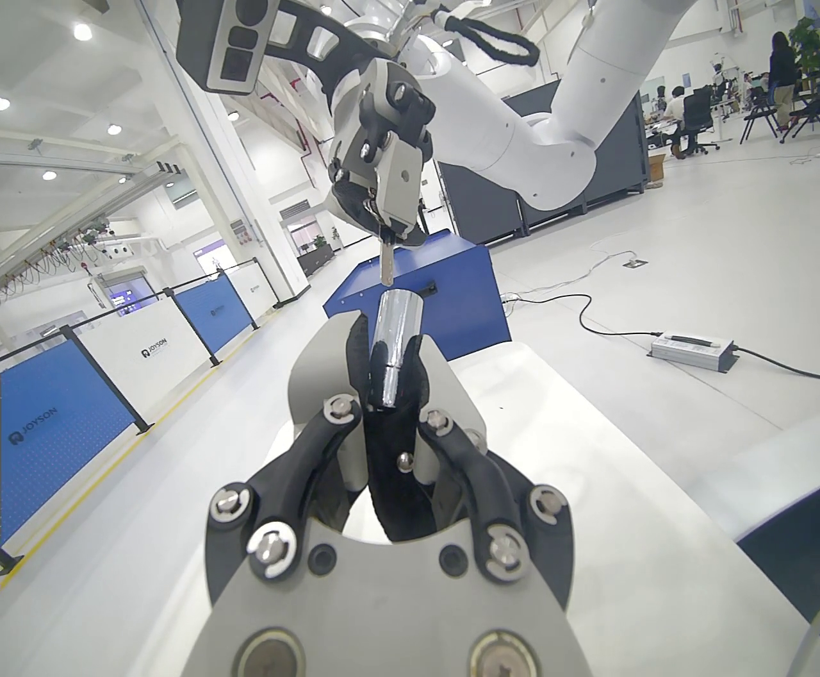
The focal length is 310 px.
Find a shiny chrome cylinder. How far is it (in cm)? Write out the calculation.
Pixel: (400, 306)
Endpoints: (386, 407), (403, 289)
Apparent size = sqrt((403 - 386)^2 + (407 - 289)^2) = 119 px
True size ≈ 4.7 cm
Distance = focal length * true size / apparent size = 310 * 4.7 / 119 = 12.2 cm
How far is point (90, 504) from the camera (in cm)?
207.7
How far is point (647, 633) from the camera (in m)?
0.207
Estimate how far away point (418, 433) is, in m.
0.090
